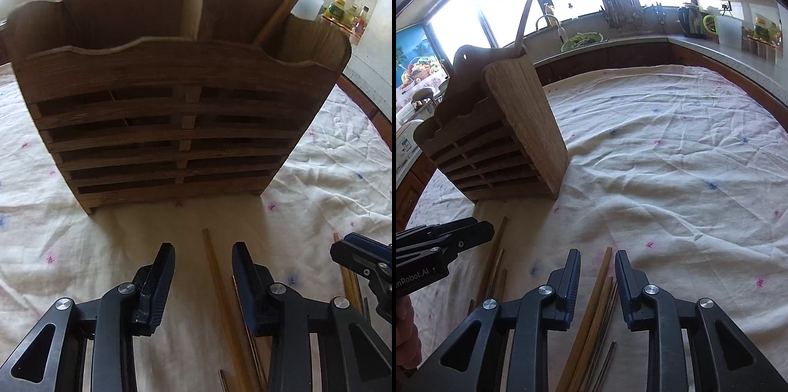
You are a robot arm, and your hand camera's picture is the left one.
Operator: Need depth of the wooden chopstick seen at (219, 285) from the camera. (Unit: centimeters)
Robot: 13.2 centimeters
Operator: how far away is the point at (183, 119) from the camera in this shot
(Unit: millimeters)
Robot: 93 millimeters
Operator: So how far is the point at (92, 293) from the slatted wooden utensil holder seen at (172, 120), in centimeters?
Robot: 11.2 centimeters
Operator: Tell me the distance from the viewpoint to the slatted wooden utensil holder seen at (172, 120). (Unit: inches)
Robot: 3.6 inches
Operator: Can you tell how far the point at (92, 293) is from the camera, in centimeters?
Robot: 11.6 centimeters
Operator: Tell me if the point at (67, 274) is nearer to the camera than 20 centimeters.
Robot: yes
